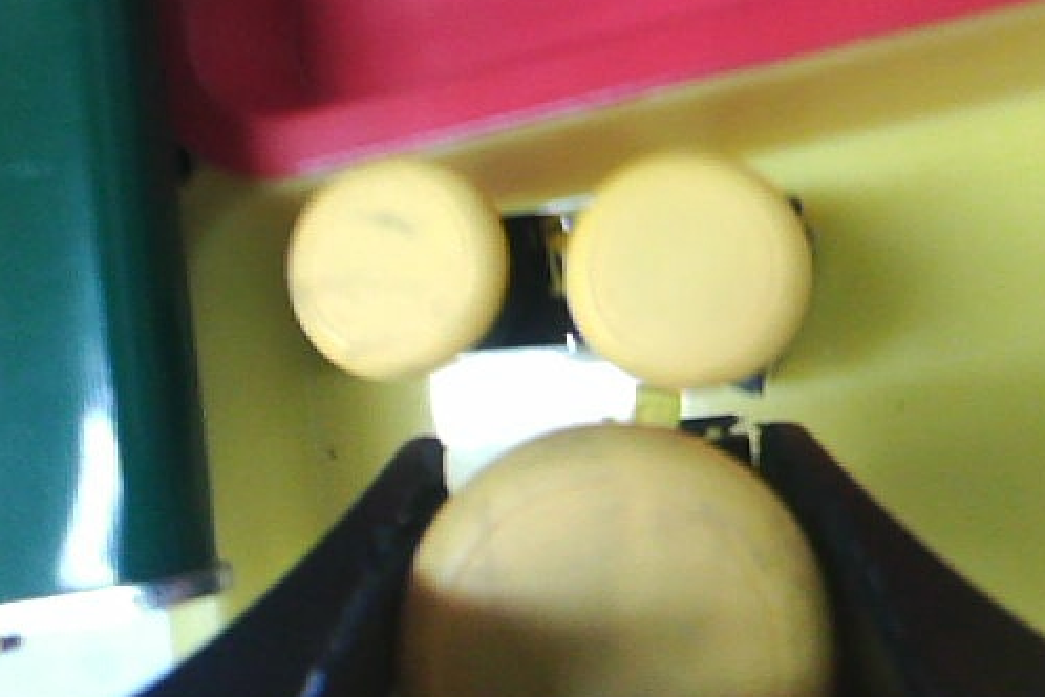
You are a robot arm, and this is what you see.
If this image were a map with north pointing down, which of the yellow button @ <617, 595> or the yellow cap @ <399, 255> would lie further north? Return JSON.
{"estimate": "the yellow button"}

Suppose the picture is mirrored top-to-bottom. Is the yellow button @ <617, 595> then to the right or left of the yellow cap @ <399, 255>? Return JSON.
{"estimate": "right"}

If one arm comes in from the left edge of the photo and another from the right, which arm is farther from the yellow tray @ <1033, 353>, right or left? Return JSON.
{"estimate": "left"}

